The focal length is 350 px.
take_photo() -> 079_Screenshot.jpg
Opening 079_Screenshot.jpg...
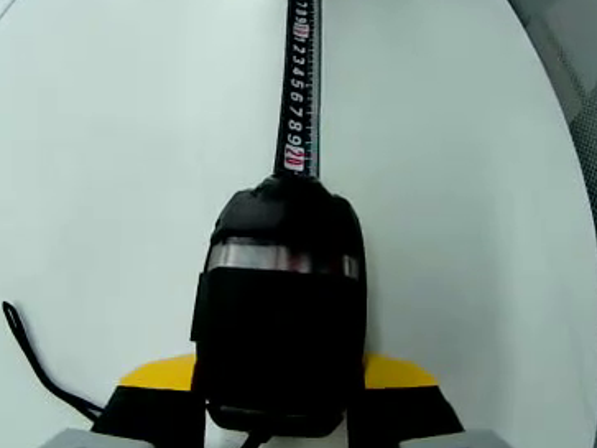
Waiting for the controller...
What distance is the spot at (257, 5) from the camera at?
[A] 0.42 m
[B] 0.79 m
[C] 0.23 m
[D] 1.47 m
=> C
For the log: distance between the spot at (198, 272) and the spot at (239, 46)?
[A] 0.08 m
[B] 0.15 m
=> B
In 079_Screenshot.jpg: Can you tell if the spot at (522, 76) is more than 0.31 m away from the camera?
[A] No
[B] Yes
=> A
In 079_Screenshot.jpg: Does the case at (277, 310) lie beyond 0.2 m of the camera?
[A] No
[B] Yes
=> A
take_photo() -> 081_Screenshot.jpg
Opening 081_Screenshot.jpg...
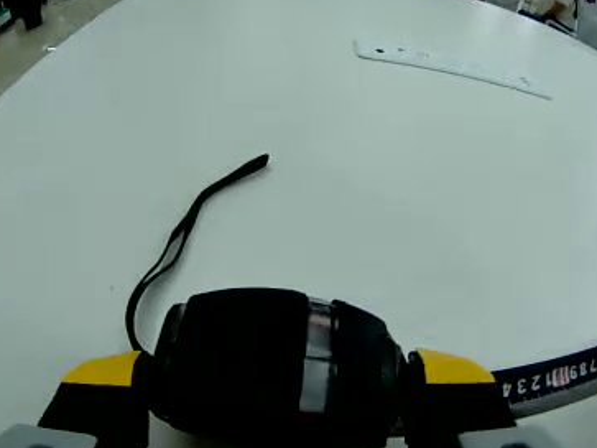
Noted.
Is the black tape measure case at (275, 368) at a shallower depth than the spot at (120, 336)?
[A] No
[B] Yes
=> B
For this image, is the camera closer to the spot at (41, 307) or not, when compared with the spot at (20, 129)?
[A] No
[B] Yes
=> B
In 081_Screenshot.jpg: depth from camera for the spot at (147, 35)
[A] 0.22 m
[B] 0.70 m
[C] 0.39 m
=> C
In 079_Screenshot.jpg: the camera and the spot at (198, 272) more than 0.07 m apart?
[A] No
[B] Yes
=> B
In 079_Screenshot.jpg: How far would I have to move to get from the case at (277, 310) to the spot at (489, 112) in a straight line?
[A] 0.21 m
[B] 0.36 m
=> A
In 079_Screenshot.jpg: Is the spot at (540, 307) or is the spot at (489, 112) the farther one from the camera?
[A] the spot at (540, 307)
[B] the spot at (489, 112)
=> B
